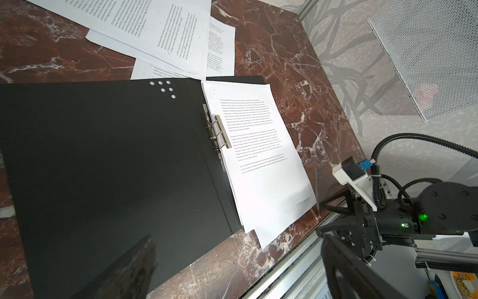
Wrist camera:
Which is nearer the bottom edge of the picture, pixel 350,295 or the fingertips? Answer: Pixel 350,295.
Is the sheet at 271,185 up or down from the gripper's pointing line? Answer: Down.
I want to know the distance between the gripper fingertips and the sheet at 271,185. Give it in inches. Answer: 11.7 inches.
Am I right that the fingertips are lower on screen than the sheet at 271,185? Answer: Yes.
